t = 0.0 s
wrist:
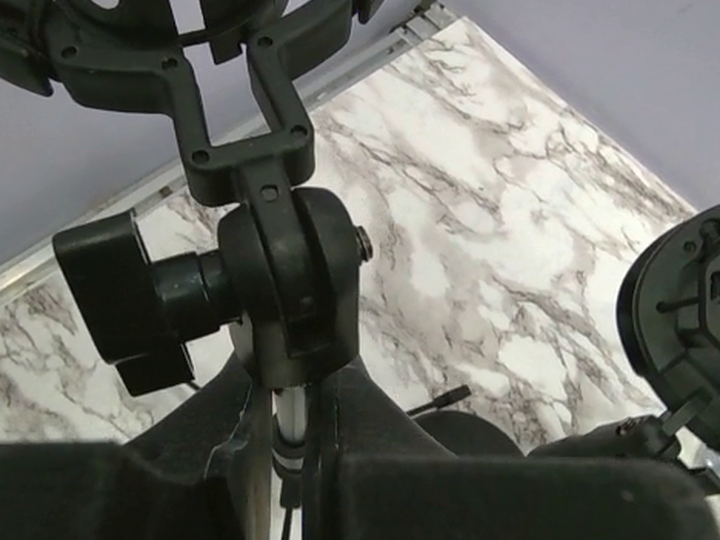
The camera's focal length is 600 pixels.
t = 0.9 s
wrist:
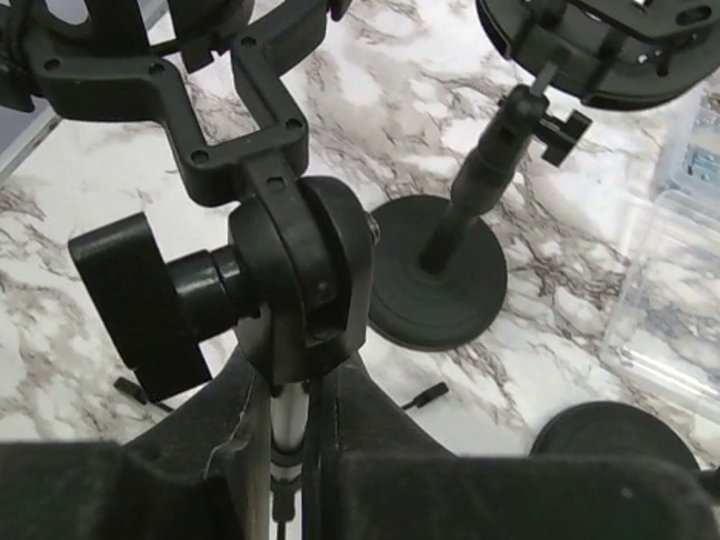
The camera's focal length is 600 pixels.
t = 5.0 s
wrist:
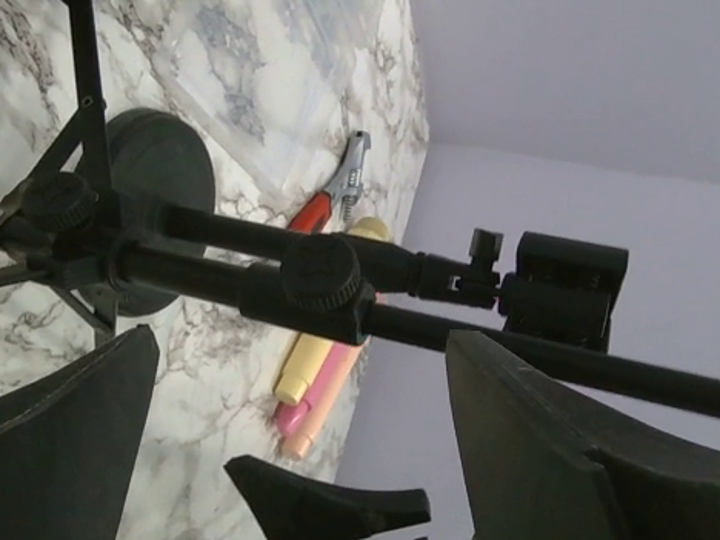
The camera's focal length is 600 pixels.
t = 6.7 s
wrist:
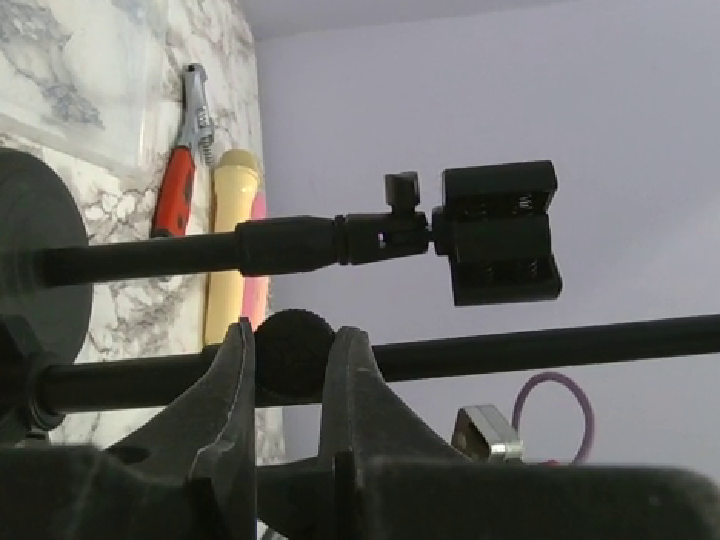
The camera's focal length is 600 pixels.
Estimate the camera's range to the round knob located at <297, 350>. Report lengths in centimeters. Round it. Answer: approx. 13 centimeters
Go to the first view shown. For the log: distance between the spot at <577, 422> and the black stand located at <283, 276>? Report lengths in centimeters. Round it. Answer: approx. 39 centimeters
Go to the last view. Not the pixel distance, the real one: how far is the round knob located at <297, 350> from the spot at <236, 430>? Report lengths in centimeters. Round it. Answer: approx. 4 centimeters
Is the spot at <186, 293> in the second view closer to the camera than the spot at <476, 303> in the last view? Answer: yes
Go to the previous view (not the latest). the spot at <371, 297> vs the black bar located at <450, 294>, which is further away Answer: the black bar located at <450, 294>
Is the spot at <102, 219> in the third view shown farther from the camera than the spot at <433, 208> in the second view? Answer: no
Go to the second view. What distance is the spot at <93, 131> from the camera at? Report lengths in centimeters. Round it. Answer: approx. 42 centimeters
